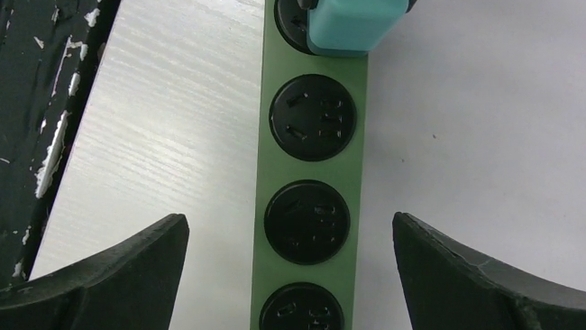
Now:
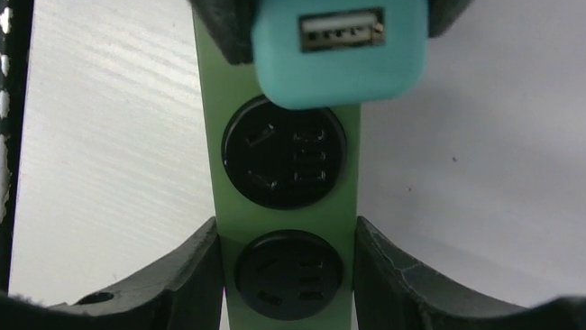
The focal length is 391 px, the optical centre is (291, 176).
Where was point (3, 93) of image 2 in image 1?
[76, 74]
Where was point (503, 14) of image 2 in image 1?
[460, 34]
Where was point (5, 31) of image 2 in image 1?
[91, 25]
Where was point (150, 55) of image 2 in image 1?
[207, 49]
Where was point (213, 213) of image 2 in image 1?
[245, 181]
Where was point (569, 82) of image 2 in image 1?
[506, 81]
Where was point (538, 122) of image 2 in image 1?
[489, 108]
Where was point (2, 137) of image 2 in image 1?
[65, 112]
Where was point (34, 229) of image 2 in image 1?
[75, 200]
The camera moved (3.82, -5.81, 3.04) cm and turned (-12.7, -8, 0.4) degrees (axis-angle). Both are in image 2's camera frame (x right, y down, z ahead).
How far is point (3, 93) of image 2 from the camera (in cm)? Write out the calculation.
In image 1: (76, 74)
Lens distortion: small
Without the rotation = (76, 74) rotated by (12.7, 8, -0.4) degrees = (127, -14)
Shift in x = 127 - 3 = 124 px
Pixels from centre = 127 - 291 = -164 px
Depth = (focal length * move right - pixels from centre * move ahead) / shift = (391 * 3.82 - (-164) * 3.04) / 124 = (1493.62 - (-498.56)) / 124 = 1992.18 / 124 = 16.1 cm
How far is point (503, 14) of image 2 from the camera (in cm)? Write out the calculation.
In image 1: (460, 34)
Lens distortion: small
Without the rotation = (460, 34) rotated by (12.7, 8, -0.4) degrees = (555, -94)
Shift in y = -94 - 14 = -108 px
Pixels from centre = -94 - 176 = -270 px
Depth = (focal length * move down - pixels from centre * move ahead) / shift = (391 * (-5.81) - (-270) * 3.04) / (-108) = (-2271.71 - (-820.8)) / (-108) = -1450.91 / (-108) = 13.4 cm
